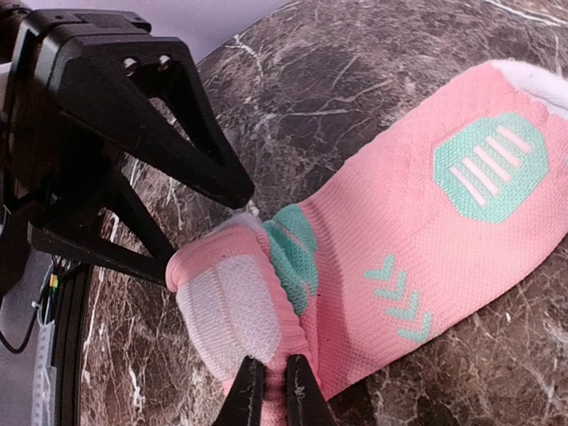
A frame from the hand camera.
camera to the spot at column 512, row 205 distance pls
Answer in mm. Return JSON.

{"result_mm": 86}

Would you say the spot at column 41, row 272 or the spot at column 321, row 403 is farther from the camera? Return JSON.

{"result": "spot at column 41, row 272"}

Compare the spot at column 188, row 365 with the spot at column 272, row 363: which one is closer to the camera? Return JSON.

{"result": "spot at column 272, row 363"}

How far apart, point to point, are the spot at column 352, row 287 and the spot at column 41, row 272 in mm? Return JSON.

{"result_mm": 446}

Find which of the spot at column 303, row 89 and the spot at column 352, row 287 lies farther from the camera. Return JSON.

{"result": "spot at column 303, row 89"}

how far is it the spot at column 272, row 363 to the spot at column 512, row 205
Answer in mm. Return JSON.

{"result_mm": 98}

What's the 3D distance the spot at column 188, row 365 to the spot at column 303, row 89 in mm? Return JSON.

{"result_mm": 189}

